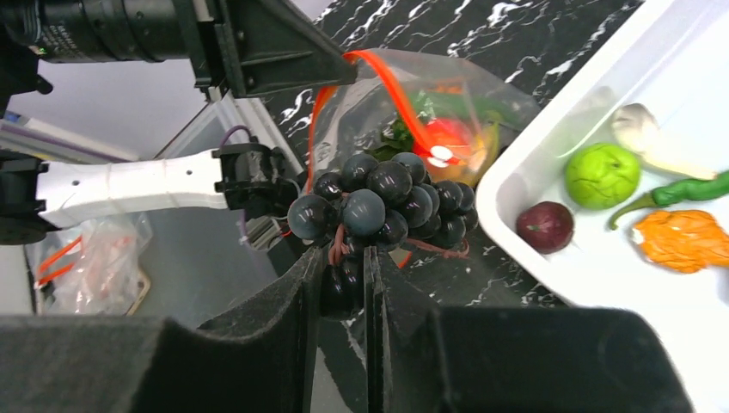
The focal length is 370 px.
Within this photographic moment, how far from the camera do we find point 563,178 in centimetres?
42.4

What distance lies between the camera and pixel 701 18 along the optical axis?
0.372 meters

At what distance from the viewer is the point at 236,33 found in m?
0.230

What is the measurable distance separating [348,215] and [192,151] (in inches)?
26.97

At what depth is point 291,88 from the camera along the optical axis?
0.855 feet

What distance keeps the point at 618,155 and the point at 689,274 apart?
137mm

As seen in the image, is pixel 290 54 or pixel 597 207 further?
pixel 597 207

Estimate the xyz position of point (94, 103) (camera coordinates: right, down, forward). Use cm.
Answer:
(-45.2, -17.9, 61.7)

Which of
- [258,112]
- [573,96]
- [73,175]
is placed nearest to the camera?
[573,96]

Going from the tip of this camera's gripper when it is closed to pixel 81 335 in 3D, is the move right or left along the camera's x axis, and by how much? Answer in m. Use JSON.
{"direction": "left", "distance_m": 0.017}

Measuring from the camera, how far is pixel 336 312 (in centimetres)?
13.6

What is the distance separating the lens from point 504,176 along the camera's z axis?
31.9cm

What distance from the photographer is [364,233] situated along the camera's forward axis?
14.1 centimetres

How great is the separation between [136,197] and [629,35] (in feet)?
1.695

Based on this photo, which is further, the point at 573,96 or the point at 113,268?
the point at 113,268

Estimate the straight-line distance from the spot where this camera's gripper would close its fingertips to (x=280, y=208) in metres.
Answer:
0.386

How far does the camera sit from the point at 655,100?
404 mm

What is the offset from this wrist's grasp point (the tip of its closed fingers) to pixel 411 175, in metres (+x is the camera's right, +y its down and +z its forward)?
(0.029, -0.033, 0.016)

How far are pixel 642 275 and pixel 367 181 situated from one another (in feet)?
1.201

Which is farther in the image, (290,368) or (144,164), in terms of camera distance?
(144,164)

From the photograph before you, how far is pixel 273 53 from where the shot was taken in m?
0.243

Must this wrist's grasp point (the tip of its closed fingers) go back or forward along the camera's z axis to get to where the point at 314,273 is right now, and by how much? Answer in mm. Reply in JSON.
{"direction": "back", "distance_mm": 35}

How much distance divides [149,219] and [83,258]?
0.128 meters

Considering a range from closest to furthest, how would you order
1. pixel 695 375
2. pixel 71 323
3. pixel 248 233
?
pixel 71 323 → pixel 695 375 → pixel 248 233

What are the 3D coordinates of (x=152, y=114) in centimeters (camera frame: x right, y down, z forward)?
(-39.7, -18.0, 69.2)

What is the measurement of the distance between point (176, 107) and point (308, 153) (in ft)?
1.003

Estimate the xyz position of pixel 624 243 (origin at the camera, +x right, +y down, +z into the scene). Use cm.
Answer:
(27.3, 3.5, 38.9)
